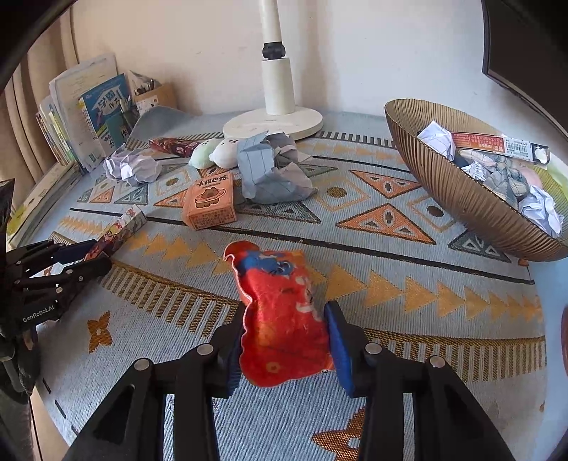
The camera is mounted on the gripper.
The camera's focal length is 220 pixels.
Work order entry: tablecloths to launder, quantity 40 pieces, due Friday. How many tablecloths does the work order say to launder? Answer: The work order says to launder 40 pieces.
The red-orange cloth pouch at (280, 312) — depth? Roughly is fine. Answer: Maybe 10 centimeters.
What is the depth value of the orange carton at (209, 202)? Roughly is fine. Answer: The orange carton at (209, 202) sits about 17 centimeters away.
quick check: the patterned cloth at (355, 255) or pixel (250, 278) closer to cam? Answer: pixel (250, 278)
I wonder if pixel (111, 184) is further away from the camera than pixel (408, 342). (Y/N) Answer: Y
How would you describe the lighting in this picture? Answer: Soft and fairly even indoor light
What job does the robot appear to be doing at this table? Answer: Picking up and clearing small items
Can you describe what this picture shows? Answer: Black gripper fingers close around a shiny red packet on a patterned tablecloth, with crumpled paper, small boxes and a bowl of similar items nearby.
